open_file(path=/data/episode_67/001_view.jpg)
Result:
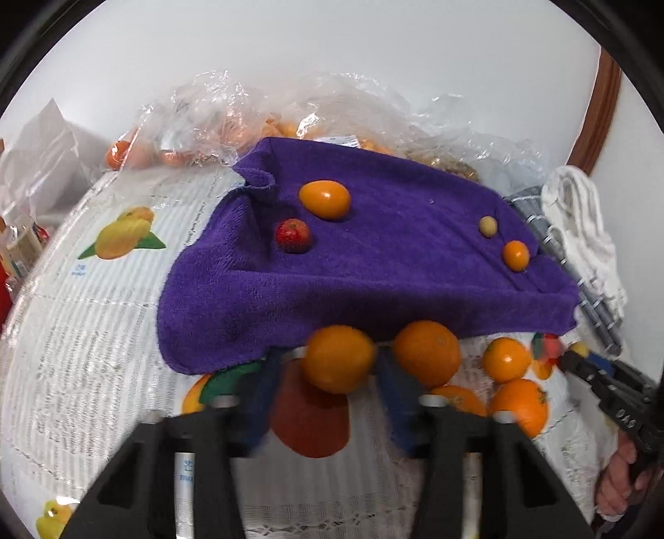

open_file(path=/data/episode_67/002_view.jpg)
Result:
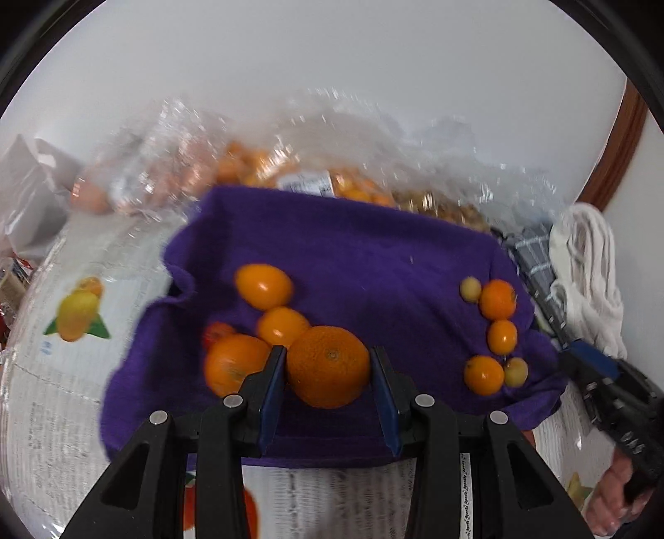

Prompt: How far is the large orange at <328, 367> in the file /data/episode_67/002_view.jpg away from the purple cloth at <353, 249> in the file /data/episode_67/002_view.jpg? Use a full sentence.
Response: The distance from the large orange at <328, 367> in the file /data/episode_67/002_view.jpg to the purple cloth at <353, 249> in the file /data/episode_67/002_view.jpg is 156 mm.

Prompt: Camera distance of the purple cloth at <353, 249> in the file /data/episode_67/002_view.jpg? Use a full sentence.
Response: The purple cloth at <353, 249> in the file /data/episode_67/002_view.jpg is at a depth of 239 mm.

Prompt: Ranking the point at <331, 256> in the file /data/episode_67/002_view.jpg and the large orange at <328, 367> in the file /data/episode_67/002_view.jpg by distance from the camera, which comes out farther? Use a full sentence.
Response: Of the point at <331, 256> in the file /data/episode_67/002_view.jpg and the large orange at <328, 367> in the file /data/episode_67/002_view.jpg, the camera is farther from the point at <331, 256> in the file /data/episode_67/002_view.jpg.

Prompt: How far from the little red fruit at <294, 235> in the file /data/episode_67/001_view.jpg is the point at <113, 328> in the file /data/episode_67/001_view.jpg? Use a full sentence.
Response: The distance from the point at <113, 328> in the file /data/episode_67/001_view.jpg to the little red fruit at <294, 235> in the file /data/episode_67/001_view.jpg is 131 mm.

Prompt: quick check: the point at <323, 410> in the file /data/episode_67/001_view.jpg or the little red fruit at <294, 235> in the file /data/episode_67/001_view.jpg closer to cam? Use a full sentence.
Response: For the point at <323, 410> in the file /data/episode_67/001_view.jpg versus the little red fruit at <294, 235> in the file /data/episode_67/001_view.jpg, closer to the camera is the point at <323, 410> in the file /data/episode_67/001_view.jpg.

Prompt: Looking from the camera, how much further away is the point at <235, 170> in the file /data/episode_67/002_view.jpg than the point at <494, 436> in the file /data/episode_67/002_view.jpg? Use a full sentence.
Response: The difference in camera distance, the point at <235, 170> in the file /data/episode_67/002_view.jpg minus the point at <494, 436> in the file /data/episode_67/002_view.jpg, is 179 mm.

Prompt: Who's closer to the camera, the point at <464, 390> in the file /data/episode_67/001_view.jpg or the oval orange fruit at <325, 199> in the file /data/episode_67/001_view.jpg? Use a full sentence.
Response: Of the point at <464, 390> in the file /data/episode_67/001_view.jpg and the oval orange fruit at <325, 199> in the file /data/episode_67/001_view.jpg, the one in front from the camera's view is the point at <464, 390> in the file /data/episode_67/001_view.jpg.

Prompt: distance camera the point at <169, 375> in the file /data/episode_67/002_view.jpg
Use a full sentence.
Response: As far as I can tell, the point at <169, 375> in the file /data/episode_67/002_view.jpg is 117 mm from the camera.

